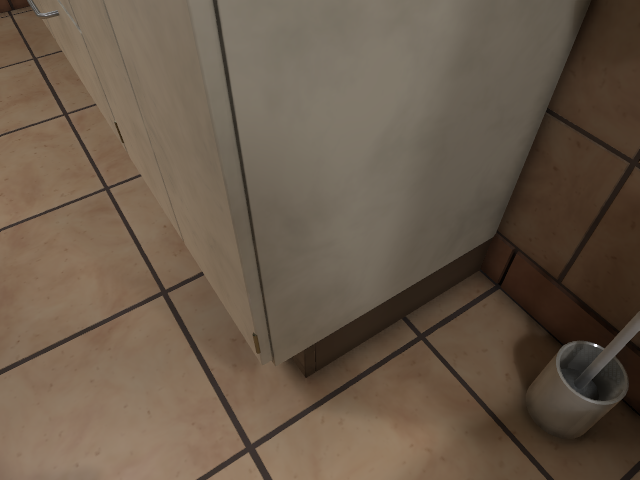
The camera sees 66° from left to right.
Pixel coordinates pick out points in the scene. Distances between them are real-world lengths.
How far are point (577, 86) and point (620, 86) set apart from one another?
55 mm

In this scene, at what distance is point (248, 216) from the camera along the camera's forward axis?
478mm

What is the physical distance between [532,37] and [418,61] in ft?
0.575

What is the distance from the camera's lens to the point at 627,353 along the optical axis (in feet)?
2.430

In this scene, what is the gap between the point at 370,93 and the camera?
0.459 meters

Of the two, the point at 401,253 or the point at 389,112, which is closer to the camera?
the point at 389,112

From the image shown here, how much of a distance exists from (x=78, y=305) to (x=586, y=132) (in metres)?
0.885

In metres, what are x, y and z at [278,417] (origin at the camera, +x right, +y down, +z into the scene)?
(-0.066, 0.281, 0.774)

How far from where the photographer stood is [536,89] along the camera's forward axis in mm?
629

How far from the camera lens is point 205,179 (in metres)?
0.490

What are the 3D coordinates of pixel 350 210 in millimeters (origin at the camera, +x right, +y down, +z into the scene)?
(35, -34, 567)

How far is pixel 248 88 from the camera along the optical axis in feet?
1.238

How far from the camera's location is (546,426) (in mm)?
749

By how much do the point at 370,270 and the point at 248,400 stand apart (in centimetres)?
30.3

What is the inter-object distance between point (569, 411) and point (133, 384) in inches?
26.48

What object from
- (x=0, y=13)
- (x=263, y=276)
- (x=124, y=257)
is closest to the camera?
(x=263, y=276)

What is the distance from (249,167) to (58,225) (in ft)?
2.578

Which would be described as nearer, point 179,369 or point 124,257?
point 179,369

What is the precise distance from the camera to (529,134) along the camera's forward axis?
0.701 meters

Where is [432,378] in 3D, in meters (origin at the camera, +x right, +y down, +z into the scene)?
(0.188, 0.231, 0.816)

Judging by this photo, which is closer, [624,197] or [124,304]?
[624,197]

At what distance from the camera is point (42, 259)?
0.982 meters

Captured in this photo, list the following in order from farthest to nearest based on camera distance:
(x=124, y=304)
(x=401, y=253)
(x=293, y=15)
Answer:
(x=124, y=304)
(x=401, y=253)
(x=293, y=15)
